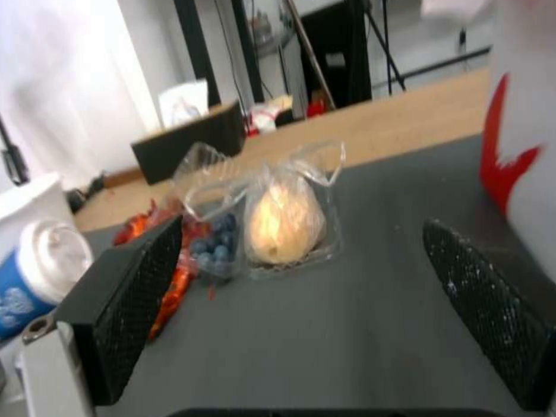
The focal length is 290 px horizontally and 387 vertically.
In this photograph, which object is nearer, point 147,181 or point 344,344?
point 344,344

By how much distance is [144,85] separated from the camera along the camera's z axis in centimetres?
68.0

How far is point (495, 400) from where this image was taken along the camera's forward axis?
0.555 feet

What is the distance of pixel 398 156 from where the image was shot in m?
0.415

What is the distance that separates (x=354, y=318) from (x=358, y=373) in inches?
1.60

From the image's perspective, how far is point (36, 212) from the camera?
0.440 meters

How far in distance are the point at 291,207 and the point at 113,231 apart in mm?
395

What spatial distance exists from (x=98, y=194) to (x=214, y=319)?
608 mm

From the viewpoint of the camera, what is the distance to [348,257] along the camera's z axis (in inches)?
11.69

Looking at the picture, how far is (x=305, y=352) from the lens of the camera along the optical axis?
0.761 ft

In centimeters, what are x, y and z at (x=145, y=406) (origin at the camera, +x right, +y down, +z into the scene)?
(-11.0, 12.4, 23.6)

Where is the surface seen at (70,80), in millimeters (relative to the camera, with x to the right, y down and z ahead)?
(-513, -237, 703)

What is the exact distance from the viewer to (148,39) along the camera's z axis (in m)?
0.701

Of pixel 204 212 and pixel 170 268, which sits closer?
pixel 170 268

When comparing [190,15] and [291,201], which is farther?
[190,15]

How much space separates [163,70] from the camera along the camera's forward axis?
2.448ft

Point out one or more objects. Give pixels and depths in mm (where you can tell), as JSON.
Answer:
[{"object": "bag", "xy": [525, 145]}, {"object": "bun", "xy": [284, 219], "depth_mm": 293}]

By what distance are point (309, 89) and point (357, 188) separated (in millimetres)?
2390
